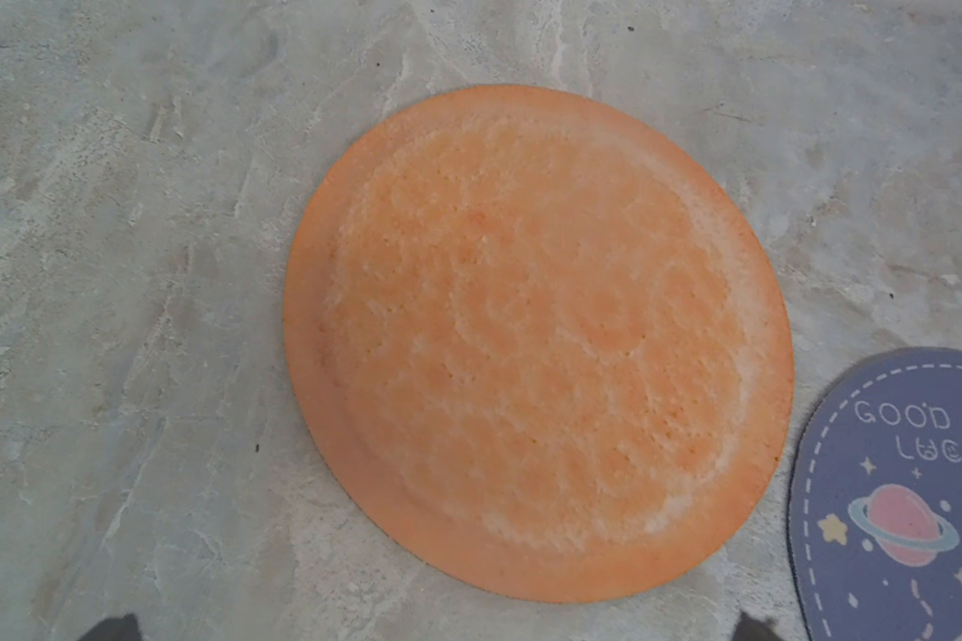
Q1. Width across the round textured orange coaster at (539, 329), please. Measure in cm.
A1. 21 cm.

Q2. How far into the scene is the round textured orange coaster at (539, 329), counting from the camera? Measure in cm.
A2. 25 cm.

